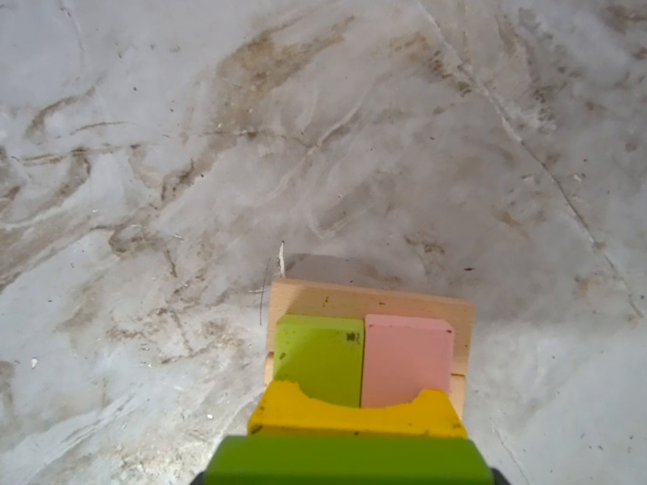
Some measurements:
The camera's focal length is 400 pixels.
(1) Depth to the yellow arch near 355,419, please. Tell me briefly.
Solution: Depth: 10.6 cm.
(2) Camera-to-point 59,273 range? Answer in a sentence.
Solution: It's roughly 17.0 cm from the lens.
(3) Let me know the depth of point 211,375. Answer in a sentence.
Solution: Point 211,375 sits about 16.5 cm away.
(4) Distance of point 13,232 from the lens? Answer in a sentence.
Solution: Its depth is about 17.2 cm.
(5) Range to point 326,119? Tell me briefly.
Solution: 15.9 cm.
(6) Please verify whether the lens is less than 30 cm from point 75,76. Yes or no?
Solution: yes
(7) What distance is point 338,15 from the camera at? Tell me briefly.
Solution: Roughly 15.7 cm from the viewpoint.
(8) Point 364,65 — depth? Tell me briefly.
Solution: Looks like 15.7 cm.
